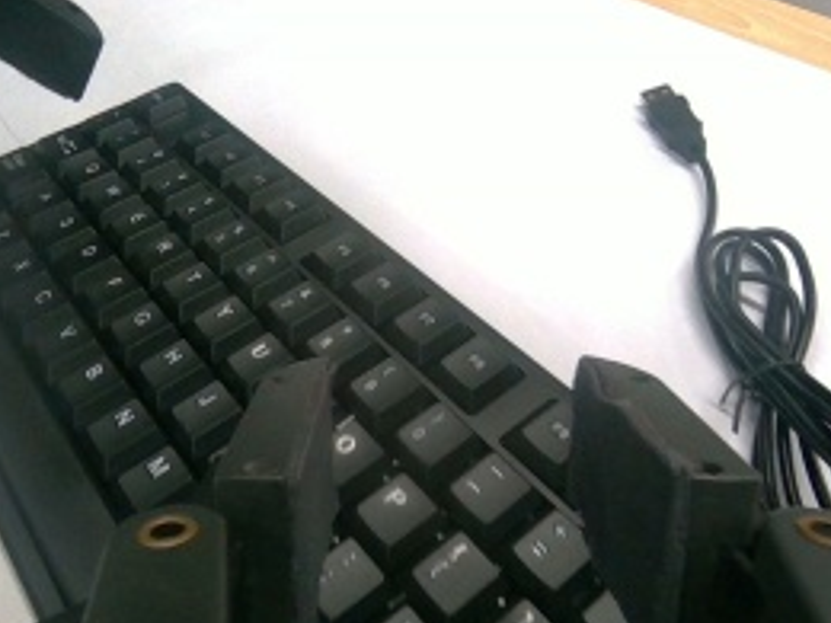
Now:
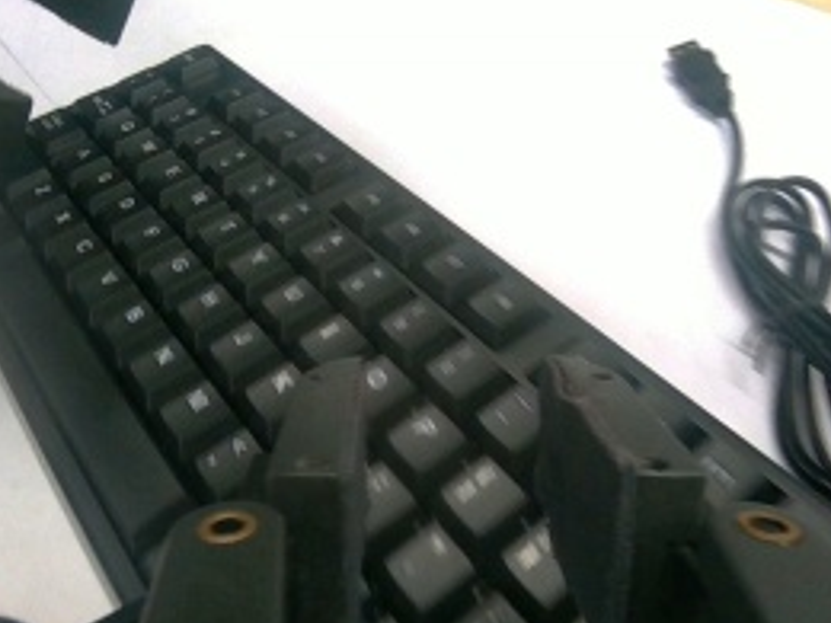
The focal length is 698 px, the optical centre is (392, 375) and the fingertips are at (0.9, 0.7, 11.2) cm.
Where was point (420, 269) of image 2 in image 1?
[391, 326]
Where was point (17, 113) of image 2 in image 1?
out of view
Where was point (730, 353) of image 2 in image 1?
[708, 411]
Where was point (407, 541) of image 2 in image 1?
[375, 622]
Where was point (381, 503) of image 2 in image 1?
[347, 576]
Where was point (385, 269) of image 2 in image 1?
[355, 326]
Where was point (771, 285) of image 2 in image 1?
[746, 340]
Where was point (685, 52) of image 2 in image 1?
[658, 97]
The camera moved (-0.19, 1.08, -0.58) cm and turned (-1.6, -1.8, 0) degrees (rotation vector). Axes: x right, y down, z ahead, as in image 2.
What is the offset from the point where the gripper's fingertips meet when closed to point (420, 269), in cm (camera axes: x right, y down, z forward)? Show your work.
Match in image 1: (391, 326)
Lens distortion: small
Corrected for the turn = (391, 326) rotated by (1.6, 1.8, 0) degrees = (413, 306)
Disparity in y = 306 - 269 = 37 px
Pixels from centre = 306 - 375 = -69 px
Depth = (focal length * move down - pixels from centre * move ahead) / disparity = (698 * 1.08 - (-69) * (-0.58)) / 37 = (753.84 - 40.02) / 37 = 713.82 / 37 = 19.3 cm
Right of the camera = (x - centre x) * depth / focal length = (420 - 392) * 19.3 / 698 = 0.8 cm
Down from the camera = (y - centre y) * depth / focal length = (269 - 375) * 19.3 / 698 = -2.9 cm
From the fingertips = (right, down, depth) - fingertips = (0.8, -2.9, 19.3) - (0.9, 0.7, 11.2) = (-0.1, -3.6, 8.1) cm
Would closing now pinch that exact spot? no
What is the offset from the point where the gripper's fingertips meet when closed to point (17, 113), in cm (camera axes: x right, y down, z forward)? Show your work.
Match in image 1: out of view, so can't triangulate
Estimated depth ~ 15.3 cm
Right of the camera = (x - centre x) * depth / focal length = (17 - 392) * 15.3 / 698 = -8.2 cm
Down from the camera = (y - centre y) * depth / focal length = (113 - 375) * 15.3 / 698 = -5.7 cm
From the fingertips = (right, down, depth) - fingertips = (-8.2, -5.7, 15.3) - (0.9, 0.7, 11.2) = (-9.1, -6.4, 4.1) cm
Would closing now pinch that exact spot? no
